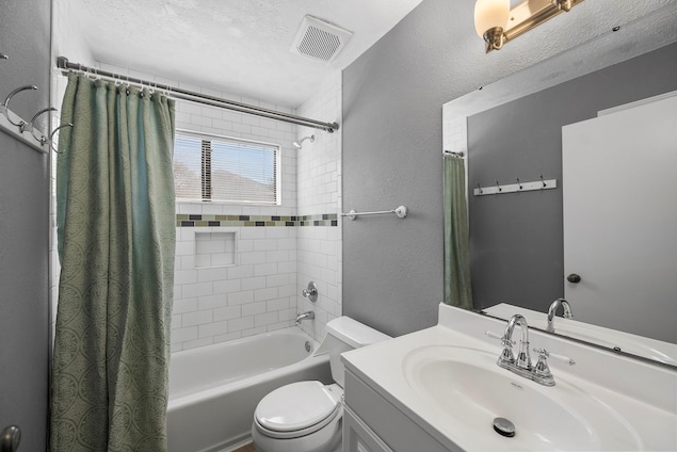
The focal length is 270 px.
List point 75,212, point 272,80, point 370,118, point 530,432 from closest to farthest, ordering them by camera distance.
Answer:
1. point 530,432
2. point 75,212
3. point 370,118
4. point 272,80

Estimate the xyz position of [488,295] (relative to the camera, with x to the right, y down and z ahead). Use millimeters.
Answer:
(602, 279, 1090)

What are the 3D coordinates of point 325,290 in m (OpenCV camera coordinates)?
(-0.11, 0.53, 2.23)

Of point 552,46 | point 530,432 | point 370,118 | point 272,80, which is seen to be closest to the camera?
point 530,432

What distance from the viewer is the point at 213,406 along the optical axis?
1536mm

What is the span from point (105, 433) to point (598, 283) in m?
2.00

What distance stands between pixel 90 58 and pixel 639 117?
2.80 m

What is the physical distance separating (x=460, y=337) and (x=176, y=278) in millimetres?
2069

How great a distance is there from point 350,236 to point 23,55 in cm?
167

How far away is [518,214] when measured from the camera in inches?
39.9

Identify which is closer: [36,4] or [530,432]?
[530,432]

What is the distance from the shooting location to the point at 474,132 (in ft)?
3.78

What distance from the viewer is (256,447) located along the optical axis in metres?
1.28

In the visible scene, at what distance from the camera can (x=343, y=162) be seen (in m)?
2.01

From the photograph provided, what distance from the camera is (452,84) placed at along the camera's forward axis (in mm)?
1249

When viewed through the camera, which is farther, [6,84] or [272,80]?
[272,80]

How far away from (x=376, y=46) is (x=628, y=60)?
126 centimetres

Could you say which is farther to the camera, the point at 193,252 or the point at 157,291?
the point at 193,252

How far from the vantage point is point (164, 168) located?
145cm

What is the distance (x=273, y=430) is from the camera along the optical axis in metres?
1.22

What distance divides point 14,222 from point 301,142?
1.82 meters

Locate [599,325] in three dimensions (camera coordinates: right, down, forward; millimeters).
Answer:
(782, 298, 815)

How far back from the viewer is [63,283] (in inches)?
44.9
